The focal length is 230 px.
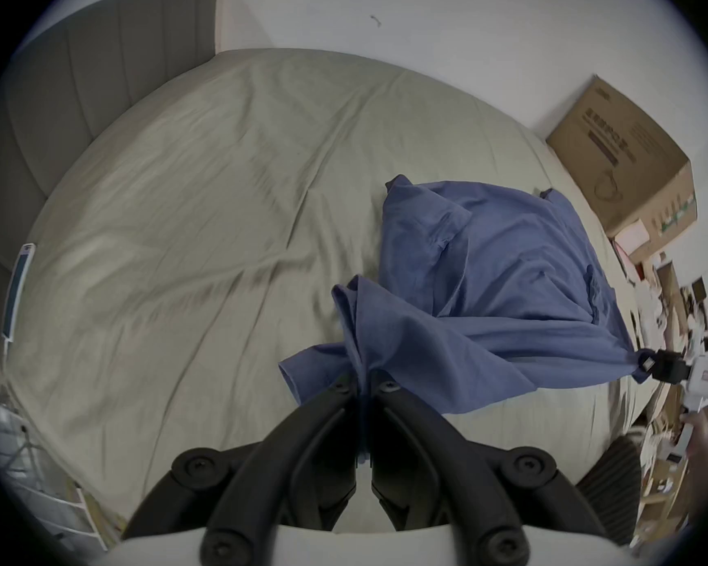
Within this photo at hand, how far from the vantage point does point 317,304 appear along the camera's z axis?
0.178m

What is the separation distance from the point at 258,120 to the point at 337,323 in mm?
309

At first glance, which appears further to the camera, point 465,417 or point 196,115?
point 196,115

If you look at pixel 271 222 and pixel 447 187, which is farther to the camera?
pixel 447 187

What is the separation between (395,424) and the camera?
0.069m

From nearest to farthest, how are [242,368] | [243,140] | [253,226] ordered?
[242,368]
[253,226]
[243,140]

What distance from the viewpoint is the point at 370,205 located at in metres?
0.229

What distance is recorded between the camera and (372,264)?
0.658 ft

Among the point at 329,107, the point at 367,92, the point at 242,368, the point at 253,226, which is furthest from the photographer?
the point at 367,92

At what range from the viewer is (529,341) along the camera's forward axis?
0.165 meters

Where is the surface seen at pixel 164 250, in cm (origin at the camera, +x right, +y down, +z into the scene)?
(-17.5, -2.9, 16.7)

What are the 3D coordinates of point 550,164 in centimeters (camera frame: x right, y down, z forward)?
(66.5, -40.2, 52.7)

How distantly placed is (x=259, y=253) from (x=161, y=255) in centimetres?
9.9

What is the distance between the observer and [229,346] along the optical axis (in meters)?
0.153

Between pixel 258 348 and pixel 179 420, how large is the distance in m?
0.090

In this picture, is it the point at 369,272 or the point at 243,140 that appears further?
the point at 243,140

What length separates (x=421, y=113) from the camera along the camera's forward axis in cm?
37.8

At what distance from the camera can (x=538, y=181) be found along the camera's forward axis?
394mm

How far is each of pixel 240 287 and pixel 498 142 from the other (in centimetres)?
62.0

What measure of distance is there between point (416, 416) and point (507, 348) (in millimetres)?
150

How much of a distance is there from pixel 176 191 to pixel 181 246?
3.05 inches

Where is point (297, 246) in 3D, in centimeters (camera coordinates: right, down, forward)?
(-4.9, -3.1, 19.4)

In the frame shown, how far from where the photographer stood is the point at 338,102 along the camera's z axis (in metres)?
0.328
